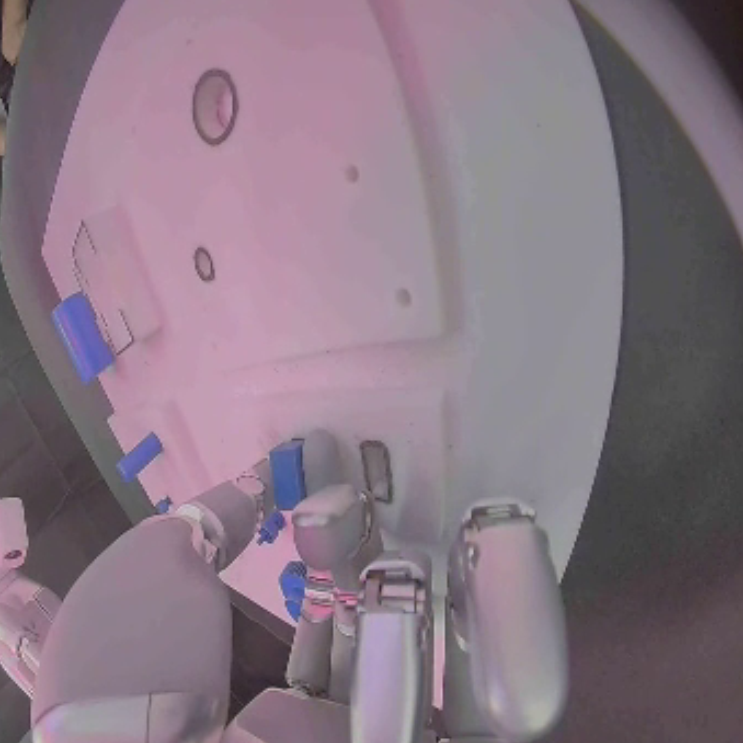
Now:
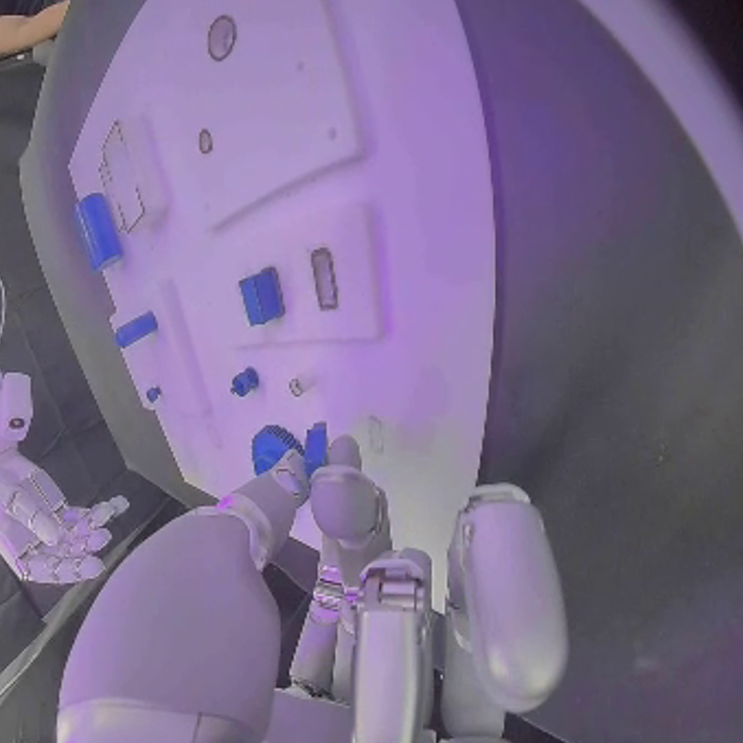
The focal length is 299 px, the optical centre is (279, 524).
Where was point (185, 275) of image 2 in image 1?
[191, 404]
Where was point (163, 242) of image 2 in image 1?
[160, 363]
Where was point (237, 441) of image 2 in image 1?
[263, 562]
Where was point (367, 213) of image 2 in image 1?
[441, 411]
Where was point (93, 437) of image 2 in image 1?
[99, 496]
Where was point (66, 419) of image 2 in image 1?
[71, 482]
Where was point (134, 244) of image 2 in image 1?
[126, 360]
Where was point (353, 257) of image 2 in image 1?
[420, 461]
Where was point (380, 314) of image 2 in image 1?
[444, 518]
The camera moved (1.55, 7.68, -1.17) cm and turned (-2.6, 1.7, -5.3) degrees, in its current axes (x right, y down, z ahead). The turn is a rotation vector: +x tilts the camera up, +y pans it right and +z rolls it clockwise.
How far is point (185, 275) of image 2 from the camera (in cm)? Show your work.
In image 1: (191, 404)
Lens distortion: too large to triangulate
Depth by eye ≈ 19.5 cm
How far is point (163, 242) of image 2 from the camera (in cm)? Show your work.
In image 1: (160, 363)
Lens distortion: too large to triangulate
Depth by eye ≈ 18.8 cm
